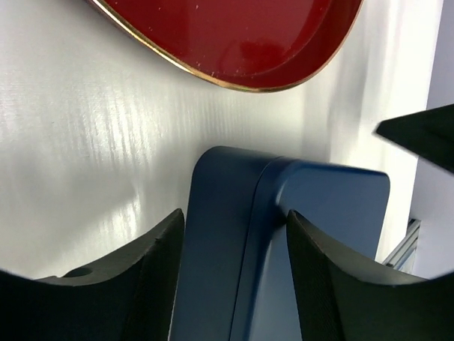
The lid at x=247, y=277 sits 3 cm from the gripper's fingertips.
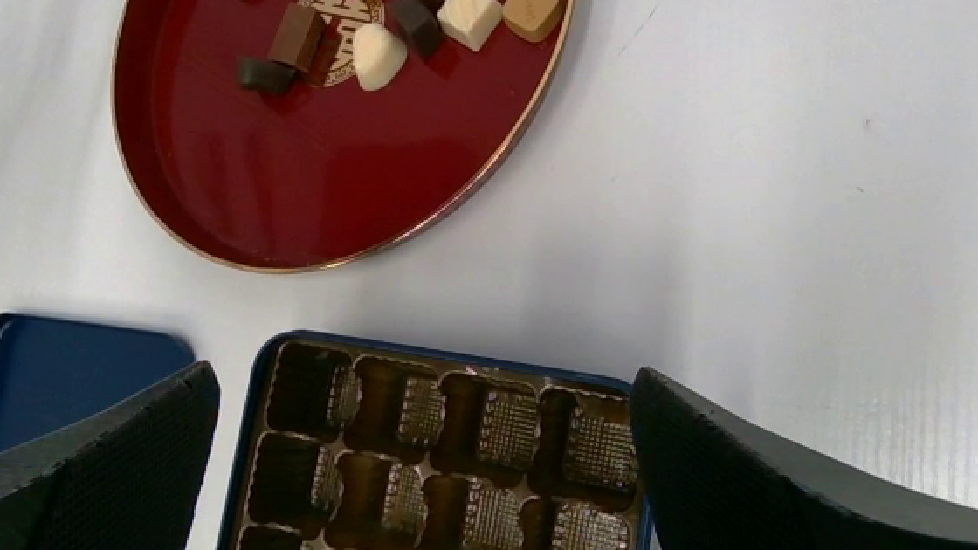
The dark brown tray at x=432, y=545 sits 17 cm from the gripper's fingertips.
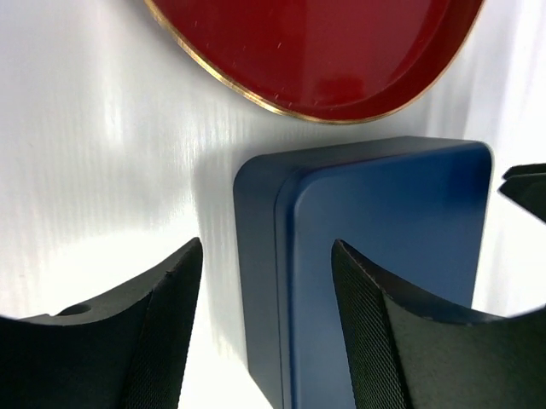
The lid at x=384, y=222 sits 8 cm from the gripper's fingertips.
